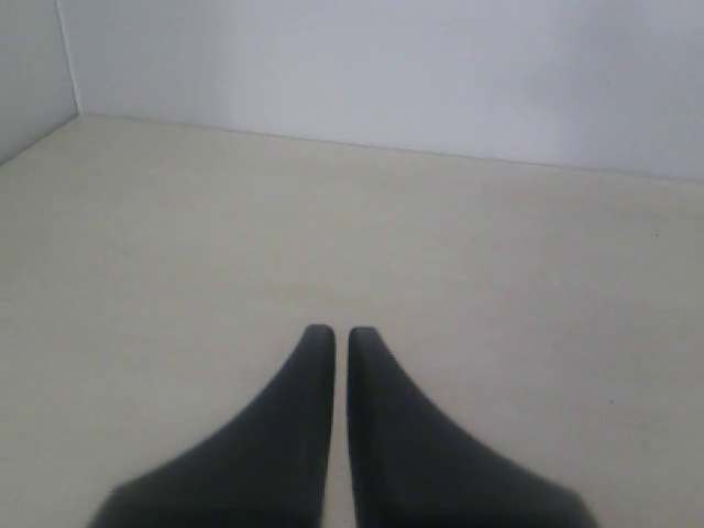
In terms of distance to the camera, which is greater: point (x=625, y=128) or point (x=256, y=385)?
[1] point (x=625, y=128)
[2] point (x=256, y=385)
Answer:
[1] point (x=625, y=128)
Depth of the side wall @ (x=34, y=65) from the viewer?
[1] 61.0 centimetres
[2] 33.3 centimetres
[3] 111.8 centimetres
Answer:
[1] 61.0 centimetres
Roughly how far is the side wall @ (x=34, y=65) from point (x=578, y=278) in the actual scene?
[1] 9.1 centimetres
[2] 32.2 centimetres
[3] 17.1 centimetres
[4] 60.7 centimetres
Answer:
[4] 60.7 centimetres
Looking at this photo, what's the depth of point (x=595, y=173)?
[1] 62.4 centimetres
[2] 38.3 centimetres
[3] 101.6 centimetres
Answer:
[1] 62.4 centimetres
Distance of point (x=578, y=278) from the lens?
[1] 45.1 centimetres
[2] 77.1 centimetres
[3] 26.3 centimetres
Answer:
[1] 45.1 centimetres
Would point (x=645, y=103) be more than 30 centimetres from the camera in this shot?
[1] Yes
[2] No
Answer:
[1] Yes
